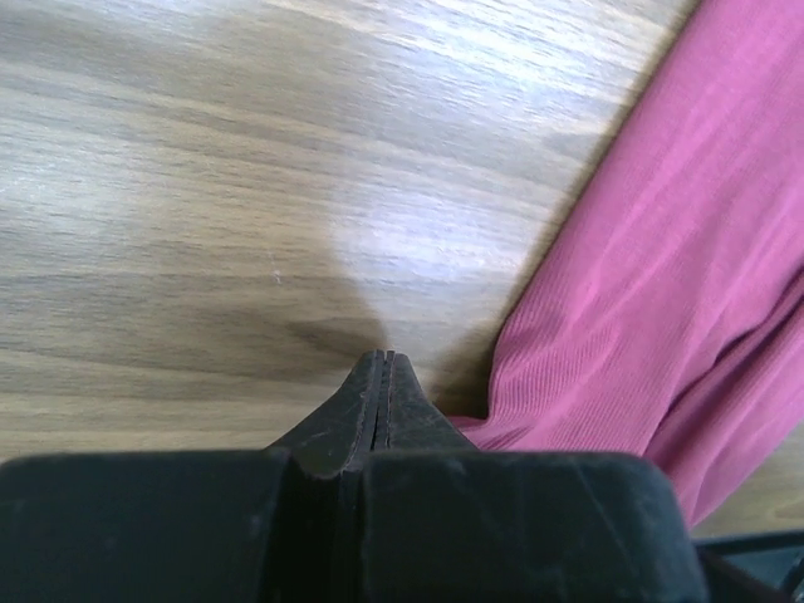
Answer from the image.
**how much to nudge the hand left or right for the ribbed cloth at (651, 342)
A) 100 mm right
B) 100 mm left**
A) 100 mm right

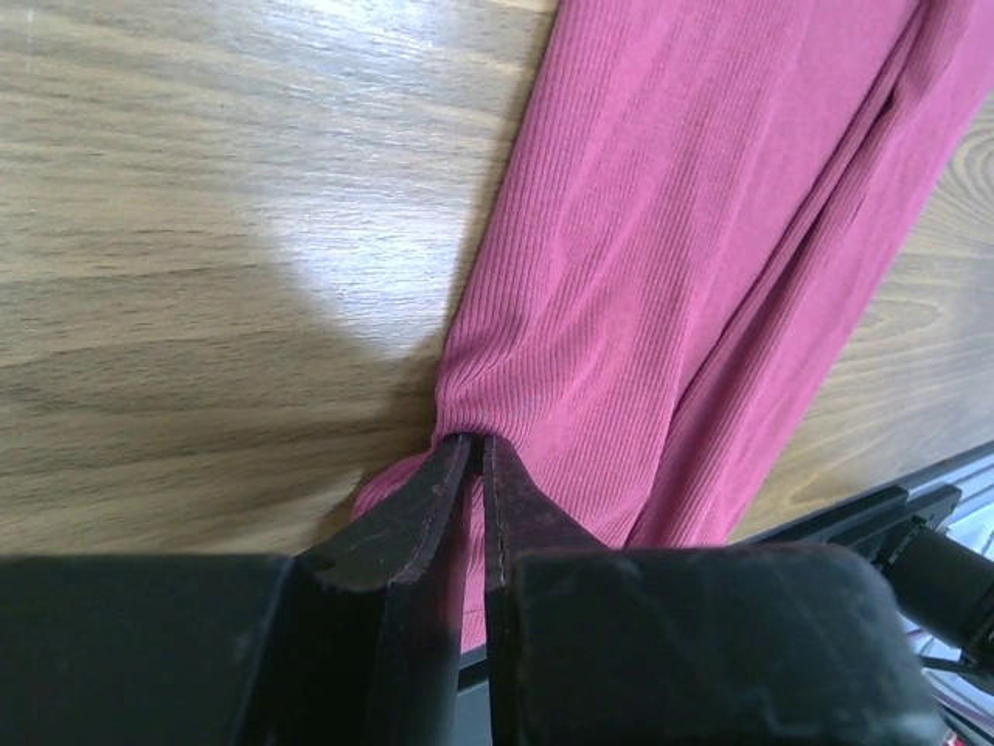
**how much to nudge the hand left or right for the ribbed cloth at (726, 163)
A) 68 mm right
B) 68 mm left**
A) 68 mm right

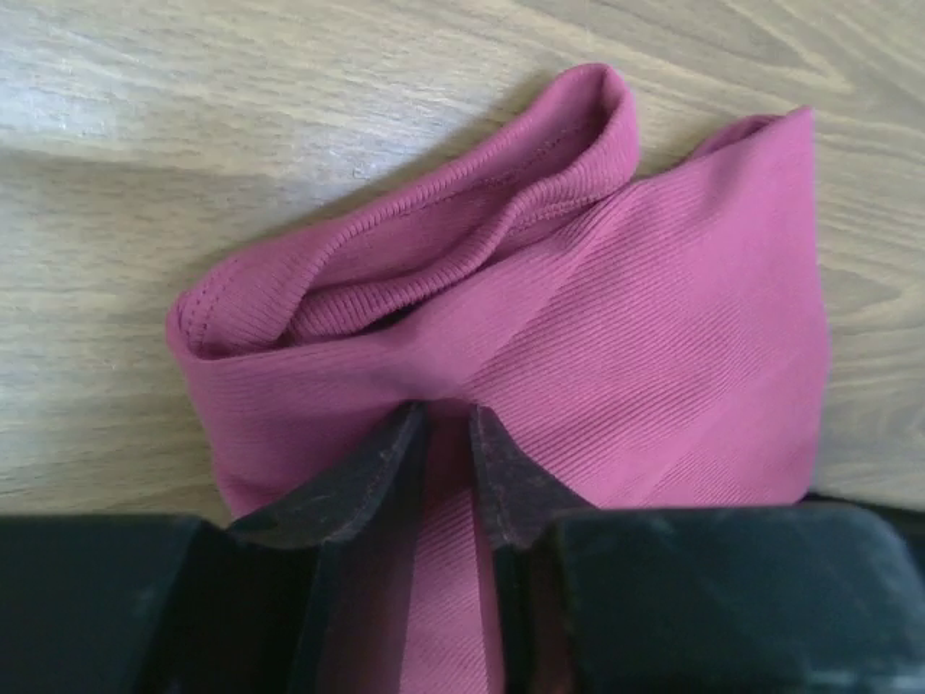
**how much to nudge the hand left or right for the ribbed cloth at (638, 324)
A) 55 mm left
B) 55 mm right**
B) 55 mm right

